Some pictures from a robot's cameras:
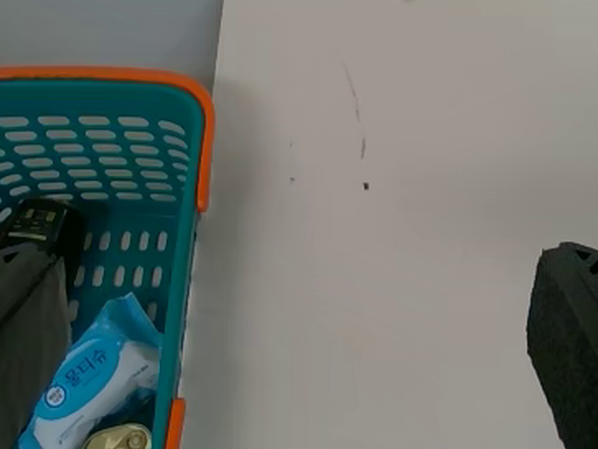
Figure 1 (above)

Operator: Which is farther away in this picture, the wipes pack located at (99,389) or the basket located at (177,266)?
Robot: the wipes pack
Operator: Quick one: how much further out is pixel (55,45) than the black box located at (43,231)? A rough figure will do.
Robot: 112 mm
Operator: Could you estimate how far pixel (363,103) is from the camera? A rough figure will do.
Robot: 534 mm
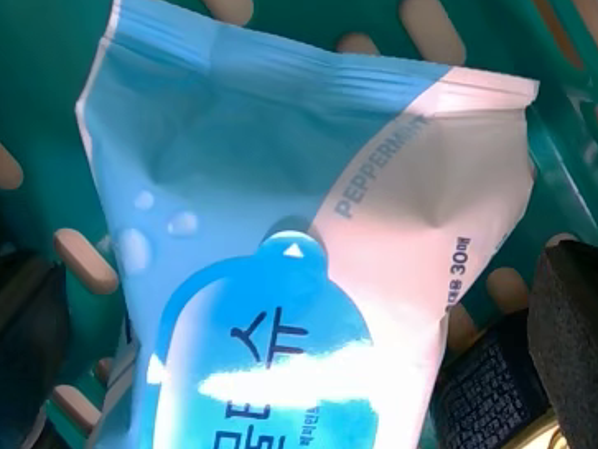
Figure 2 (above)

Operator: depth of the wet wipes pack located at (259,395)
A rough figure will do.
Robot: 123 mm
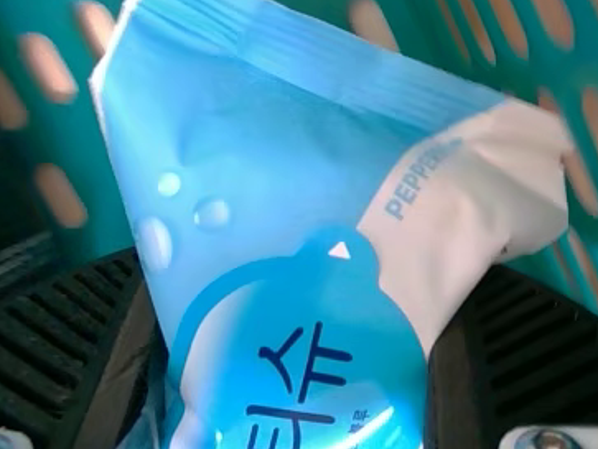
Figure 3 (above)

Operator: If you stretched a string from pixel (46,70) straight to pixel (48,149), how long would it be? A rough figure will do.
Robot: 24 mm
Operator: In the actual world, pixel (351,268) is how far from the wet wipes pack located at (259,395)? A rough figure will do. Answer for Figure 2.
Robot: 31 mm
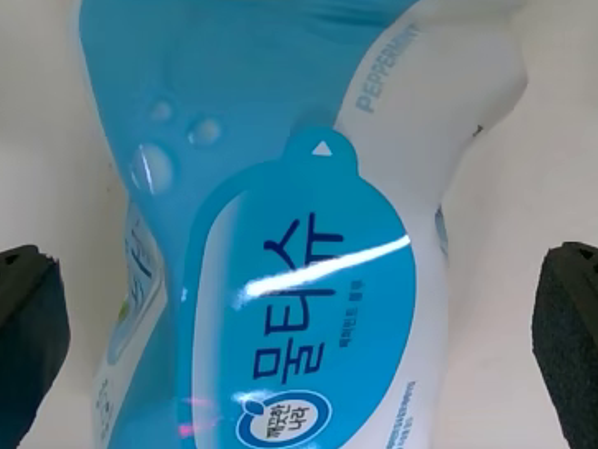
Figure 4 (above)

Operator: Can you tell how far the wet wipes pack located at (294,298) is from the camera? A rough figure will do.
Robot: 109 mm
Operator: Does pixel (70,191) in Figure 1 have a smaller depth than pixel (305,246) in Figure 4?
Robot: nope
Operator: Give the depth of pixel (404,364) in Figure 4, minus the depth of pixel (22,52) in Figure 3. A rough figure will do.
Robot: -75 mm
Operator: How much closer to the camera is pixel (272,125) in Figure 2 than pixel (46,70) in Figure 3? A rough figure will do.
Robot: 75 mm
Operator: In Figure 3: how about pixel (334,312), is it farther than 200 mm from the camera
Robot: nope
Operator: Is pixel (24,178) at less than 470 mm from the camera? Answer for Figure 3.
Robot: yep
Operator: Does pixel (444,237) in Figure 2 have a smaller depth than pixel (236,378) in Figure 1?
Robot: yep
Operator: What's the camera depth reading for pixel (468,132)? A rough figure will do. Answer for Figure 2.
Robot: 124 mm
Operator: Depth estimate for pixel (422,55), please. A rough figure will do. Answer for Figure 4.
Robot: 110 mm
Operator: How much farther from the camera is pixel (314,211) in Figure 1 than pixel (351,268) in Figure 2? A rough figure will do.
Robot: 378 mm
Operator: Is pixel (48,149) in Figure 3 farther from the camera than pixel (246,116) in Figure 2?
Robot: yep
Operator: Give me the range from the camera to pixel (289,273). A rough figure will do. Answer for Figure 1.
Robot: 472 mm
